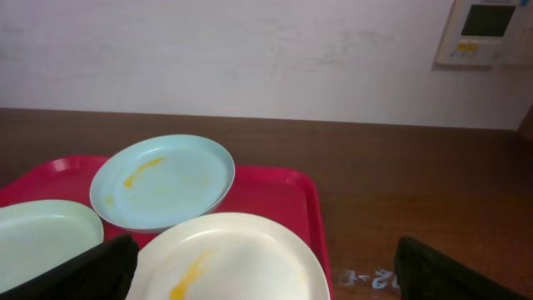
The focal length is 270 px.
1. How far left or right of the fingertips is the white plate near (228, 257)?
Around 38mm to the left.
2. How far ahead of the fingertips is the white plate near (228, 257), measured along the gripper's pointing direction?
137mm in the pointing direction.
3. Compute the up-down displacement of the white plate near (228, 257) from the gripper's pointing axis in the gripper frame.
Moving 149mm down aligns it.
